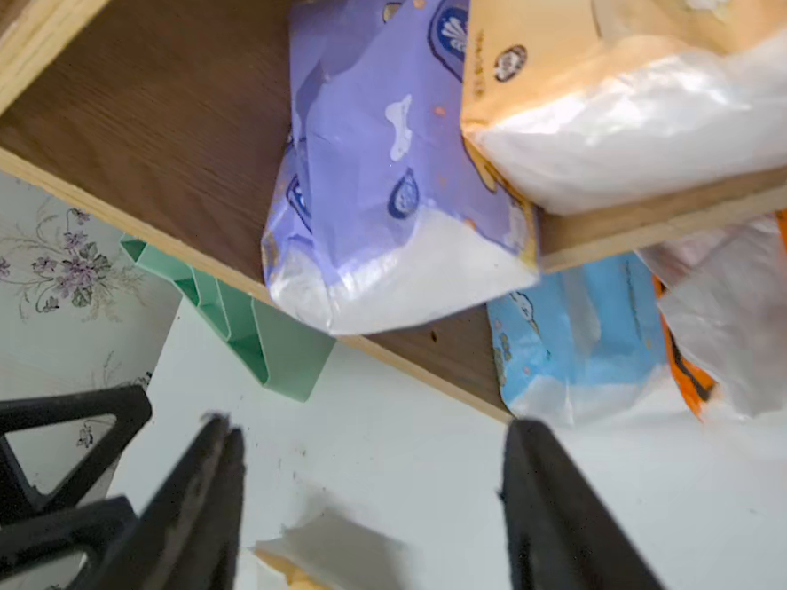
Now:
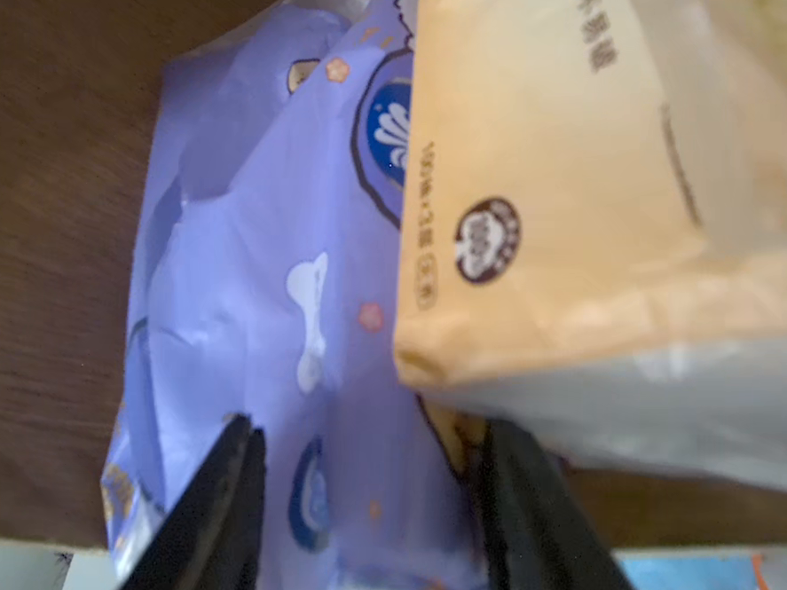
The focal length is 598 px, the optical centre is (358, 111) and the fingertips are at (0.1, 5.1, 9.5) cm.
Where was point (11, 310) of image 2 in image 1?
[208, 137]
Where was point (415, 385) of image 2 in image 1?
[471, 135]
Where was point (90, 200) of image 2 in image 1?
[246, 84]
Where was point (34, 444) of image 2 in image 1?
[223, 214]
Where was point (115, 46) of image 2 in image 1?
out of view
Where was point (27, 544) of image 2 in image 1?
[222, 265]
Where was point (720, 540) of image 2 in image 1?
[627, 229]
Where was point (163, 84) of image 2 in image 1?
[292, 17]
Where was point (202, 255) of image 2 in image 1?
[337, 98]
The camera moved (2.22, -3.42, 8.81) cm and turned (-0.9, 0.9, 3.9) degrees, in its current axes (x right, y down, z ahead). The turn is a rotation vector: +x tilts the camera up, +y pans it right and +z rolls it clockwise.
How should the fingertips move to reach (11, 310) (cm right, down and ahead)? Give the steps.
Same point in image 1: (208, 137)
Lens distortion: small
Corrected for the turn = (208, 137) rotated by (0.9, -0.9, -3.9) degrees = (200, 138)
Shift in x = 200 − 11 = 189 px
Pixels from centre = 200 − 358 = -158 px
Depth = (focal length × move right − pixels from centre × move ahead) ÷ shift = (598 × 2.22 − (-158) × 8.81) ÷ 189 = (1327.56 − (-1391.98)) ÷ 189 = 2719.54 ÷ 189 = 14.4 cm
Right of the camera ≈ -8.4 cm
Down from the camera ≈ 4.5 cm
From the fingertips = (right, down, depth) − fingertips = (-8.4, 4.5, 14.4) − (0.1, 5.1, 9.5) = (-8.5, -0.6, 4.9) cm
Between the fingers? no
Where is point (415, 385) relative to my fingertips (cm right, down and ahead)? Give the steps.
Same point in image 1: (471, 135)
Lens distortion: small
Corrected for the turn = (471, 135) rotated by (0.9, -0.9, -3.9) degrees = (462, 118)
Shift in y = 118 − 385 = -267 px
Pixels from centre = 118 − 111 = 7 px
Depth = (focal length × move down − pixels from centre × move ahead) ÷ shift = (598 × (-3.42) − 7 × 8.81) ÷ (-267) = (-2045.16 − 61.67) ÷ (-267) = -2106.83 ÷ (-267) = 7.9 cm
Right of the camera ≈ 0.8 cm
Down from the camera ≈ 3.4 cm
From the fingertips = (right, down, depth) − fingertips = (0.8, 3.4, 7.9) − (0.1, 5.1, 9.5) = (0.7, -1.7, -1.6) cm
Between the fingers? no
